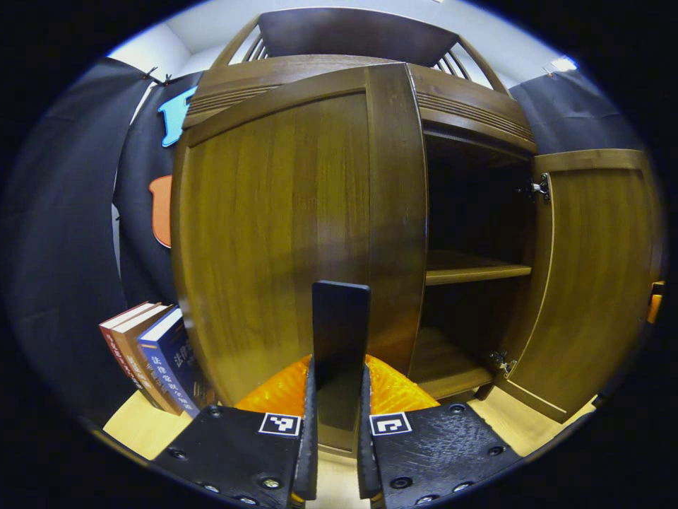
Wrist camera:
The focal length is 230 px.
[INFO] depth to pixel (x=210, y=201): 210 mm
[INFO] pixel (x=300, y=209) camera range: 180 mm
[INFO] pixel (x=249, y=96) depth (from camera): 204 mm
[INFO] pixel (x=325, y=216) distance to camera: 174 mm
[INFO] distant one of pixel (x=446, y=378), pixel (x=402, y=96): Pixel (x=446, y=378)
